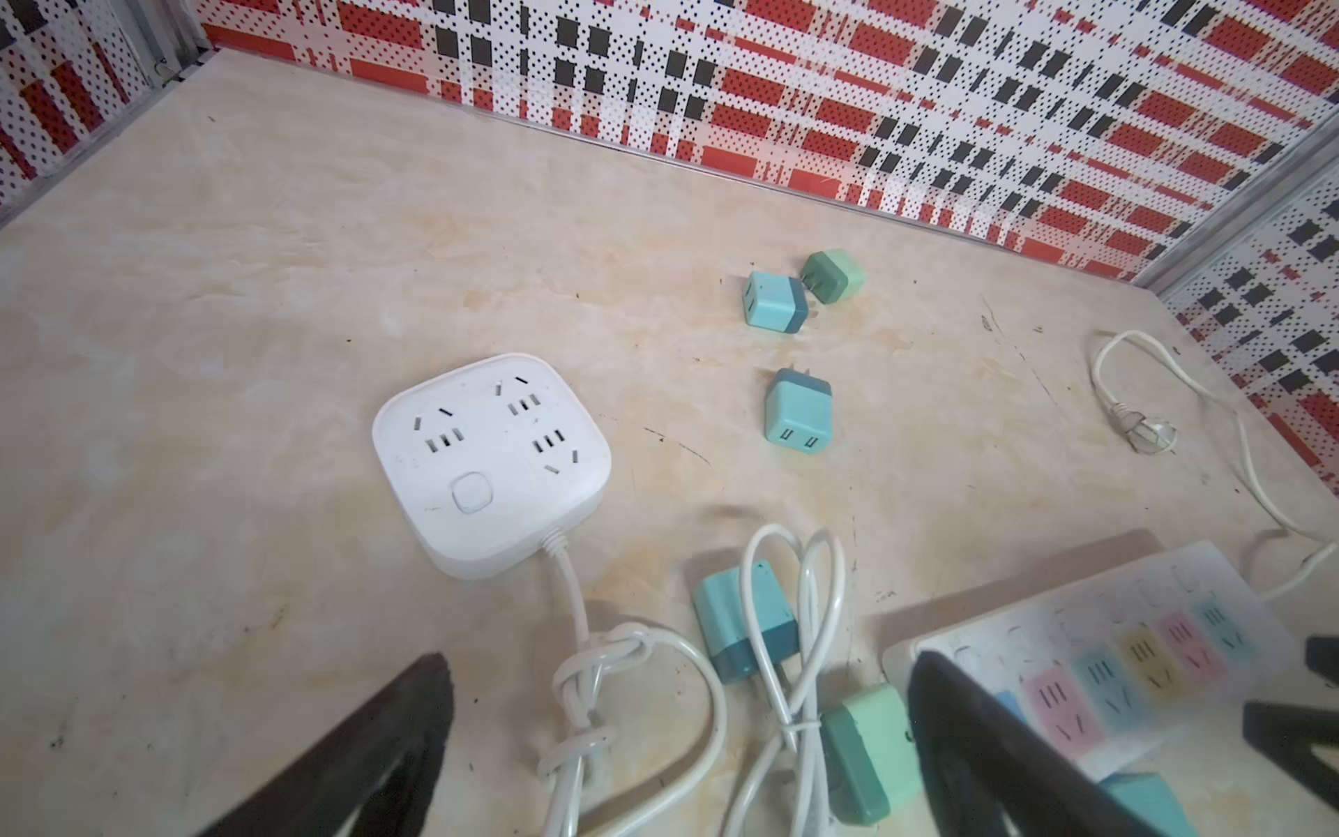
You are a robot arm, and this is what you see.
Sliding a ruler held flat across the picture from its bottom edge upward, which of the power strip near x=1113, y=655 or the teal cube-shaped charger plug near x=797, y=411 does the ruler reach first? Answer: The power strip
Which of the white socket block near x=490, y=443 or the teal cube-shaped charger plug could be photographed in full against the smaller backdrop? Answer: The teal cube-shaped charger plug
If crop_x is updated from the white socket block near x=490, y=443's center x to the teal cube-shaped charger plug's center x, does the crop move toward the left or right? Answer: Right
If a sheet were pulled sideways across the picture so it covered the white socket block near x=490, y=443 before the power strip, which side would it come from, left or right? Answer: Left
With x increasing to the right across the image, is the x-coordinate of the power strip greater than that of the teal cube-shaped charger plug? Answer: Yes
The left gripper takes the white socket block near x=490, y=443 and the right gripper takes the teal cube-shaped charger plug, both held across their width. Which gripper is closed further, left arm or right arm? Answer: Right arm
